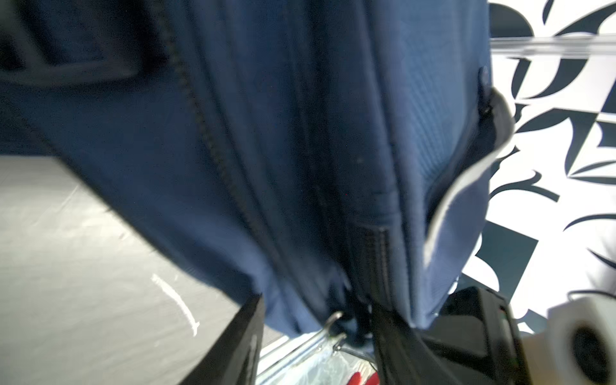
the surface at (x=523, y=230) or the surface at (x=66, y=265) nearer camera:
The surface at (x=66, y=265).
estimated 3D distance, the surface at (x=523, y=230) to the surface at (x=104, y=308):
84.6 centimeters.
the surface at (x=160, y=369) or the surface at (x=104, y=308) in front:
The surface at (x=104, y=308).
